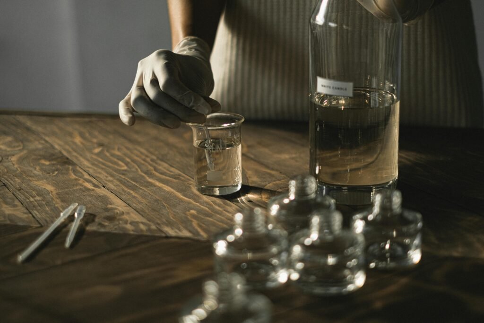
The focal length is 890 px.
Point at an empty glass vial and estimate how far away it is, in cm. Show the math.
Location: (327, 257)
Endpoints: (319, 211), (334, 294)
Size in the image = sqrt((334 - 319)^2 + (294 - 211)^2) = 84 px
Real size ≈ 7.8 cm
Distance from the camera = focal length * real size / size in the image = 890 * 7.8 / 84 = 82.6 cm
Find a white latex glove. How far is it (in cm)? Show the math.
Location: (172, 86)
Endpoints: (123, 122), (209, 59)
Size in the image = sqrt((209 - 123)^2 + (122 - 59)^2) = 107 px
Real size ≈ 13.4 cm
Distance from the camera = focal length * real size / size in the image = 890 * 13.4 / 107 = 111.5 cm
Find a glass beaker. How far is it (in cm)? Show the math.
Location: (218, 154)
Endpoints: (216, 194), (219, 114)
Size in the image = sqrt((219 - 216)^2 + (194 - 114)^2) = 80 px
Real size ≈ 9.5 cm
Distance from the camera = focal length * real size / size in the image = 890 * 9.5 / 80 = 105.7 cm
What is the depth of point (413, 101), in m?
1.40
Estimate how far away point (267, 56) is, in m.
1.49
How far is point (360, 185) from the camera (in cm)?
99.0
